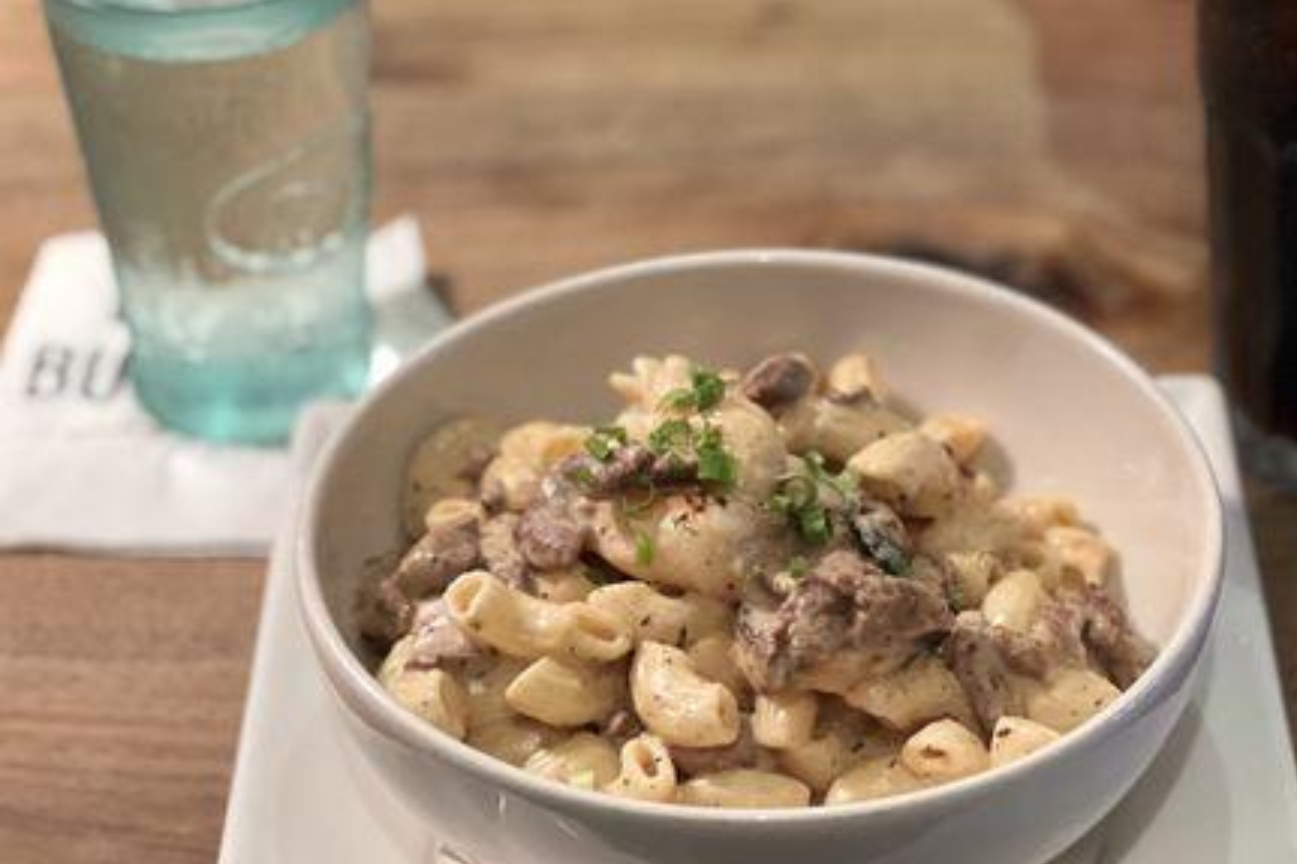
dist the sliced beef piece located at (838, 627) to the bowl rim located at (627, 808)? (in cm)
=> 5.9 cm
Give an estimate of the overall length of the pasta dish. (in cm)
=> 14.6 cm
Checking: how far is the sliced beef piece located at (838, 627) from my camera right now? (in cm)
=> 62.7 cm
